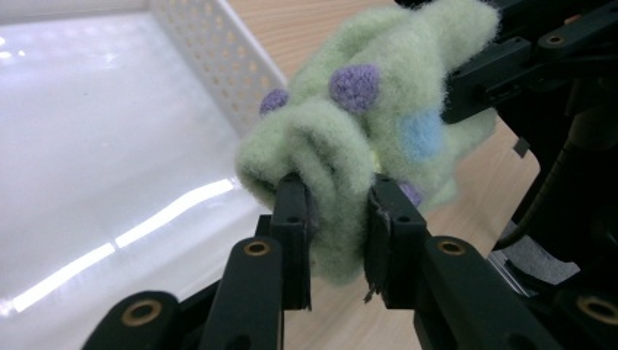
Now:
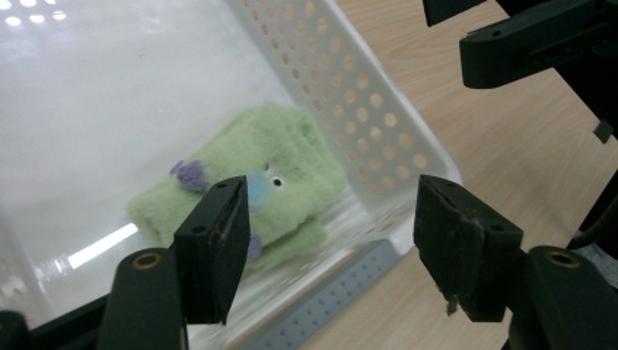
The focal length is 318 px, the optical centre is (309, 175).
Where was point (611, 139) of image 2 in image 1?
[528, 153]
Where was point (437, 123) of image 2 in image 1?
hidden
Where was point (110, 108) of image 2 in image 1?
[53, 144]
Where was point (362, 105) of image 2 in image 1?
hidden
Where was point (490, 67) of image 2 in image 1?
moved
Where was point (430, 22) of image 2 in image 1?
moved
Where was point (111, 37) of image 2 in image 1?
[56, 77]
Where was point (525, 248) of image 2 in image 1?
hidden
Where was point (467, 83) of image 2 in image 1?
moved
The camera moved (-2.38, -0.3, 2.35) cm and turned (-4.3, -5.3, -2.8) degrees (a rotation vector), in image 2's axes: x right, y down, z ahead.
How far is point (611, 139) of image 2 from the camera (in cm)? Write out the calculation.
Match in image 1: (528, 153)
Lens distortion: small
Corrected for the turn = (528, 153) rotated by (4.3, 5.3, 2.8) degrees = (578, 139)
Parallax in x = 578 − 611 = -33 px
Pixels from centre = 578 − 309 = 269 px
Depth = (focal length × move right − pixels from centre × move ahead) ÷ parallax = (318 × (-2.38) − 269 × 2.35) ÷ (-33) = (-756.84 − 632.15) ÷ (-33) = -1388.99 ÷ (-33) = 42.1 cm
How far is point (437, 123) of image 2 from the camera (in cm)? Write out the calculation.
Match in image 1: hidden, so can't triangulate
Estimated depth ≈ 31.1 cm
